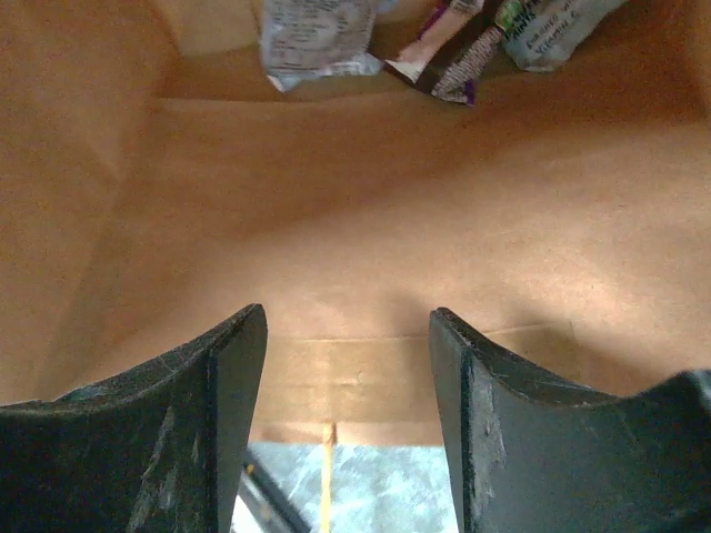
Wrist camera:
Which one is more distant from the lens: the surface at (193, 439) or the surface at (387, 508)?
the surface at (387, 508)
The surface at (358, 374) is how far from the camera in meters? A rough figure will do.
approx. 0.22 m
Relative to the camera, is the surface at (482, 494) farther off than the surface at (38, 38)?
nope
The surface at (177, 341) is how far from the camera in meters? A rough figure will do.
approx. 0.23 m
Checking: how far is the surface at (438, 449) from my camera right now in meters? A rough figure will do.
approx. 0.23 m
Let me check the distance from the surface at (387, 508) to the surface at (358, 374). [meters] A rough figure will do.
approx. 0.08 m
